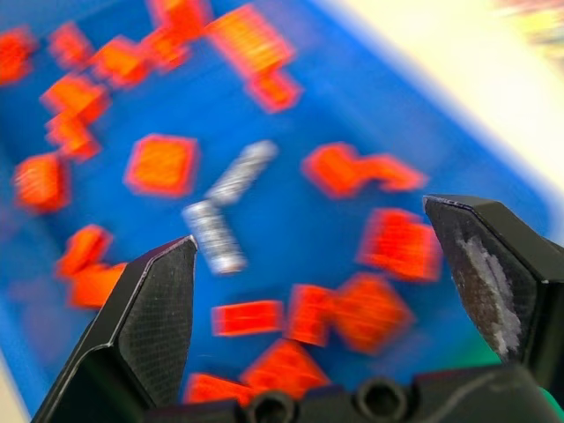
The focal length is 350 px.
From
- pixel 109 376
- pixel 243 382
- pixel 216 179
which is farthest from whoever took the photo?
pixel 216 179

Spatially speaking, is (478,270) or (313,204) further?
(313,204)

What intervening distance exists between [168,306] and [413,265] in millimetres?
142

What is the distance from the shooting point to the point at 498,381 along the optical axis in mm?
42

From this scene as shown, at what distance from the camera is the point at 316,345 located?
0.176m

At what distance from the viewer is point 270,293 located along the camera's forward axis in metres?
0.191

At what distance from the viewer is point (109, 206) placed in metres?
0.199

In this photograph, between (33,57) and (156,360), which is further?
(33,57)

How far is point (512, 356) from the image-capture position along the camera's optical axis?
0.068 m

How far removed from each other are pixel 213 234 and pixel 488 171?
0.147 m

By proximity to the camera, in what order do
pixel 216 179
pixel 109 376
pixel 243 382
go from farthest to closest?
pixel 216 179, pixel 243 382, pixel 109 376

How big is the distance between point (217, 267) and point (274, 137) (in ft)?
0.308

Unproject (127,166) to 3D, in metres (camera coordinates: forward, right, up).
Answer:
(0.209, -0.091, 0.027)

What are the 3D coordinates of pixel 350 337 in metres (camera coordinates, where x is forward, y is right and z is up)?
(0.172, 0.036, -0.062)

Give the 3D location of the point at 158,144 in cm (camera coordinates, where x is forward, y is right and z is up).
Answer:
(21.0, -7.2, 4.0)

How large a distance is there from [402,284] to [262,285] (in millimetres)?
76

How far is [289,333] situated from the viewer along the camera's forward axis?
17.9cm

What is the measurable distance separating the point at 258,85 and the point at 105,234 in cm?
14.1

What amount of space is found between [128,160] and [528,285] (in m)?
0.206

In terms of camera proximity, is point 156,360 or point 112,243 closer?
point 156,360

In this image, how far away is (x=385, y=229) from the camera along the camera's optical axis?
0.194 metres

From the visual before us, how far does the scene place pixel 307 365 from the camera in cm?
17.1

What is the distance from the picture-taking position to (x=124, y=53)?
23.9 centimetres
